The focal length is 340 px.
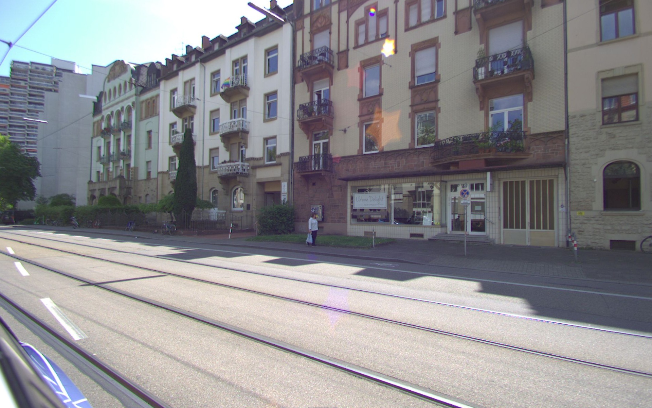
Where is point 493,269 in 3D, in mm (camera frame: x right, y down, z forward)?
(5390, 2026, 10576)

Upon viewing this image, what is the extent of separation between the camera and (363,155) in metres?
21.2

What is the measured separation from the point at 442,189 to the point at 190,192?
16927 mm

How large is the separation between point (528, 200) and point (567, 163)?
7.32 feet

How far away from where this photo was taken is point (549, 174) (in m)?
15.3

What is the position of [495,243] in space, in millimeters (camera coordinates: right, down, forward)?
(8467, 1922, 16411)

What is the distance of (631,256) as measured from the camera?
1213 cm

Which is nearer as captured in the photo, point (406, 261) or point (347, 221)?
point (406, 261)

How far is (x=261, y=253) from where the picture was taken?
45.6 feet

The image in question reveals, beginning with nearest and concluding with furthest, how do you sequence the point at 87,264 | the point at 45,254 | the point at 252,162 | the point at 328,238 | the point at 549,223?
1. the point at 87,264
2. the point at 45,254
3. the point at 549,223
4. the point at 328,238
5. the point at 252,162

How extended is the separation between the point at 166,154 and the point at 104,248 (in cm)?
2389

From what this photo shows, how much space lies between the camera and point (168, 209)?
2731 cm

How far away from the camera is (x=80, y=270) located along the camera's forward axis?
28.1 ft

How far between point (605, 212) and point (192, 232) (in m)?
22.3

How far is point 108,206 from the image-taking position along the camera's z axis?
33849 millimetres

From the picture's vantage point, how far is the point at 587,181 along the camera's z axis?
1444 centimetres

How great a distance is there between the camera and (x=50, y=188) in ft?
224

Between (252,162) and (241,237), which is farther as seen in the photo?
(252,162)

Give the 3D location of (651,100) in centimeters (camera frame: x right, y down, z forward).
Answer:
(1299, -391, 1333)

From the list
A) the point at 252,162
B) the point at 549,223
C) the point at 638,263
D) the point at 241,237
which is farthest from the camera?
the point at 252,162

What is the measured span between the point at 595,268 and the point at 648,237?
17.3ft

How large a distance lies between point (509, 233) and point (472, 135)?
16.6 feet

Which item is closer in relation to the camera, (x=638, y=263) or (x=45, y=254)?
(x=638, y=263)
